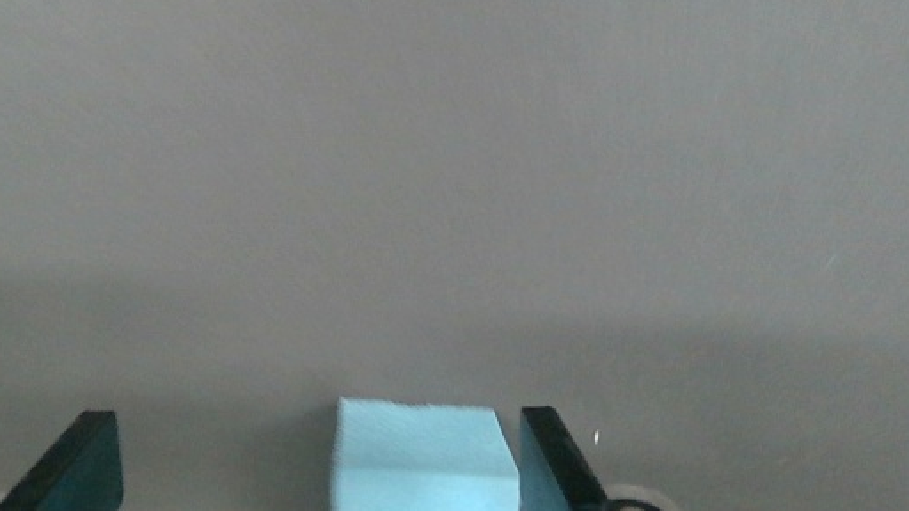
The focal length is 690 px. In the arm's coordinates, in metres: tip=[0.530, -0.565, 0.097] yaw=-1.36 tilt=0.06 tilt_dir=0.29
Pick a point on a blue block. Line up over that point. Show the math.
Blue block: at (418, 503)
Spot straight below the gripper: (341, 344)
Error right in the picture ≈ 0.026 m
Error up in the picture ≈ -0.041 m
Picture right, in the arm's axes = (cos(yaw), sin(yaw)) = (cos(-1.36), sin(-1.36)) = (0.209, -0.978)
Picture up, in the arm's axes = (-sin(yaw), cos(yaw)) = (0.978, 0.209)
Move = error right · picture right + error up · picture up = 0.026 · (0.209, -0.978) + (-0.041) · (0.978, 0.209) = (-0.035, -0.034) m
New position = tip + move = (0.530, -0.565) + (-0.035, -0.034) = (0.495, -0.599) m
Distance to move = √((-0.035)² + (-0.034)²) = 0.049 m
Lined up before the move (within 0.02 m)? 0.049 ≥ 0.02, so no
